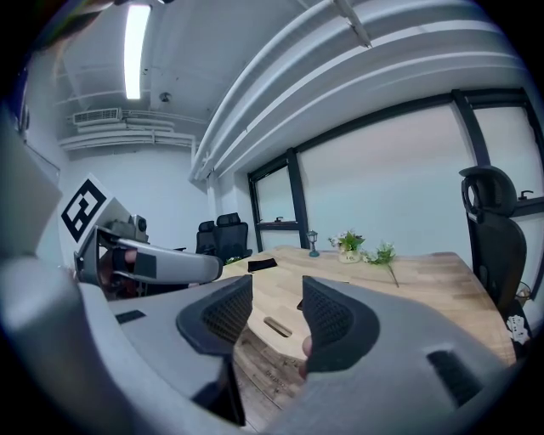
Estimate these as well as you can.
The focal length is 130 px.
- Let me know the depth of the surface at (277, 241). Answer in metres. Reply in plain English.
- Roughly 1.78 metres.
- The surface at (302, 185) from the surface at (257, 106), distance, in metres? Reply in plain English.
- About 0.90 metres apart.
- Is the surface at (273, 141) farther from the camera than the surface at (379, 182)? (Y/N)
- Y
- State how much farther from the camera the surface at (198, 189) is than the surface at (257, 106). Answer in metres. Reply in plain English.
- Depth difference is 1.48 metres.
